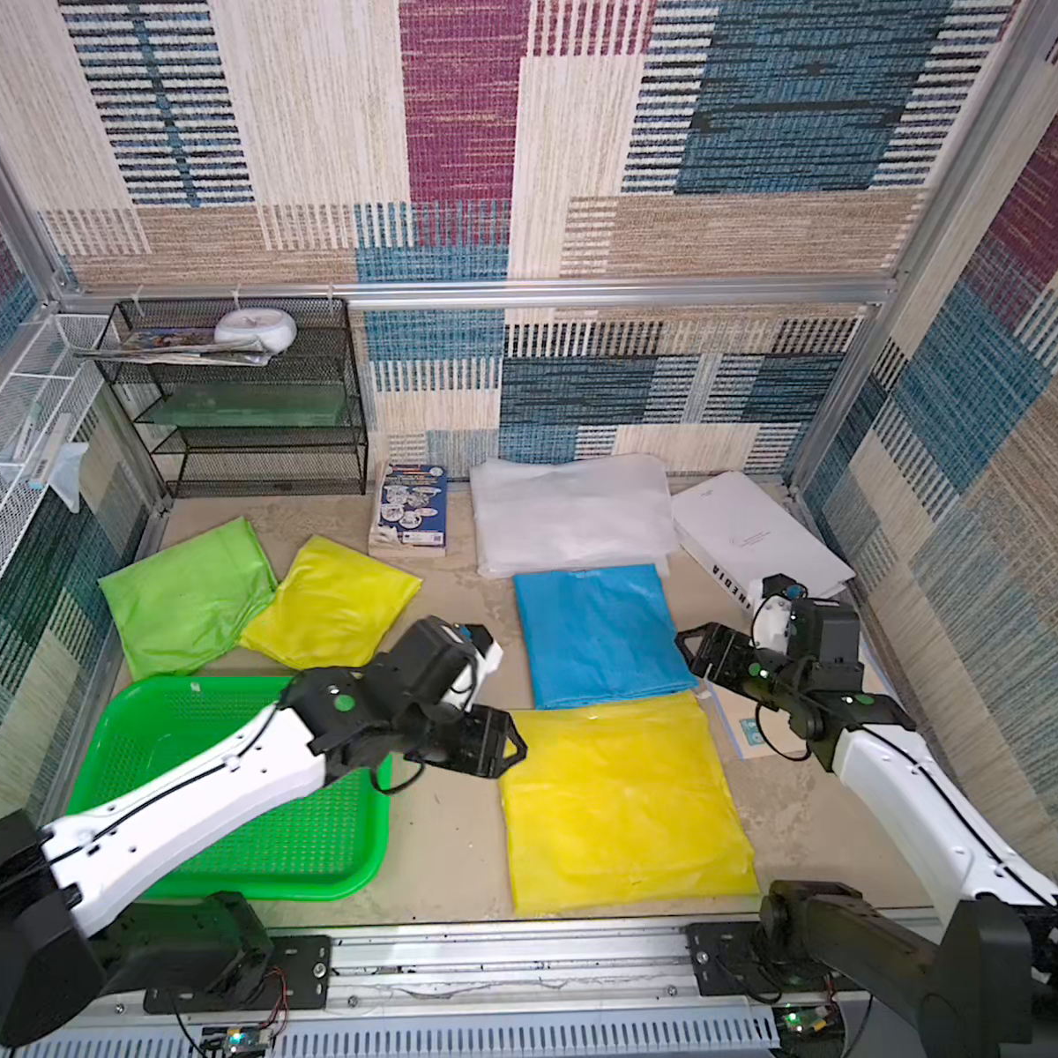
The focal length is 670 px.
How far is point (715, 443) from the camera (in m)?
1.21
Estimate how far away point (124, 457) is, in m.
1.16
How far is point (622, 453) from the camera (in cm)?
122.3
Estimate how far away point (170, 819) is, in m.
0.44
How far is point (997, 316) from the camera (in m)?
0.81
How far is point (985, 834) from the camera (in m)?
0.47
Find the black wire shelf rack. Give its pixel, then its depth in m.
(249, 398), 1.084 m
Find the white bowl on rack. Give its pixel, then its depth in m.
(276, 329), 0.897 m
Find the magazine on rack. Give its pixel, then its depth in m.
(176, 344), 0.944 m
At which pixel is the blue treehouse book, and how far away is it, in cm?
(413, 500), 117.1 cm
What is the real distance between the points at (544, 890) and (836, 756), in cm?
37.5
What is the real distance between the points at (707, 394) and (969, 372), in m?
0.36
